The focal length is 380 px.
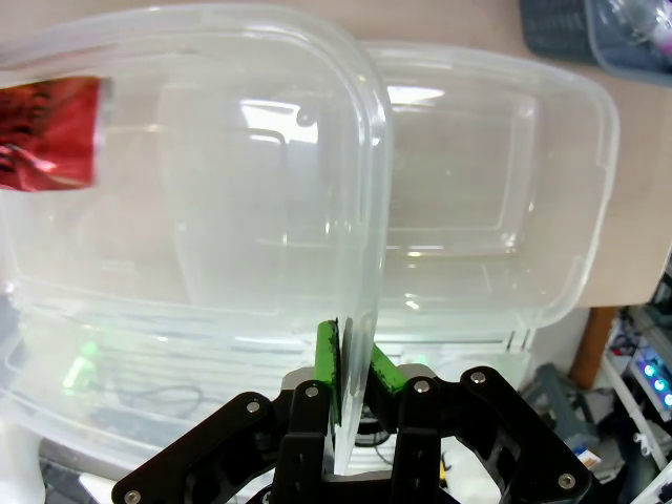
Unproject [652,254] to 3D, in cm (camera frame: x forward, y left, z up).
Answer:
(36.3, -39.8, 0.6)

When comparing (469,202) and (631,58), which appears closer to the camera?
(631,58)

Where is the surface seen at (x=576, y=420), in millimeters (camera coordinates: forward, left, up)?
(1372, -1084, -727)

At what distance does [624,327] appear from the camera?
1443mm

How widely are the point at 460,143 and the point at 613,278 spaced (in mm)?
267

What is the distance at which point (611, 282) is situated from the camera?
383 mm

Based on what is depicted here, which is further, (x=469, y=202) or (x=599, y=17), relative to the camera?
(x=469, y=202)

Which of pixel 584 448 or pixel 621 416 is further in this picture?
pixel 621 416

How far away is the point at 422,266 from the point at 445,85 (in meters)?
0.17

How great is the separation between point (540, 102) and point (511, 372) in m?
0.49

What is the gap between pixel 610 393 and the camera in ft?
5.27

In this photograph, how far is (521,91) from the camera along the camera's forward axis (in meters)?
0.29

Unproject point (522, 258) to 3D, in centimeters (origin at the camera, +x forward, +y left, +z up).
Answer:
(36.1, -19.1, 0.1)

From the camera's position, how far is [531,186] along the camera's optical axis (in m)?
0.34

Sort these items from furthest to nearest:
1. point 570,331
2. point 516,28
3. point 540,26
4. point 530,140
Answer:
point 570,331
point 530,140
point 516,28
point 540,26

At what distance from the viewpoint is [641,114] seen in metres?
0.29

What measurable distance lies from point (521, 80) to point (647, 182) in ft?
0.67

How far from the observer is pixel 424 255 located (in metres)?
0.37

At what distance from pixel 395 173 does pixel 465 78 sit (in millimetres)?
109

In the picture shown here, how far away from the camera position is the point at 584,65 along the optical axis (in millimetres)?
275

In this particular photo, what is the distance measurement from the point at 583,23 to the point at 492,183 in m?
0.18

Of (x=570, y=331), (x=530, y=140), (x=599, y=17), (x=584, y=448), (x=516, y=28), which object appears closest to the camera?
(x=599, y=17)

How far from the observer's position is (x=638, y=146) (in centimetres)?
30.5
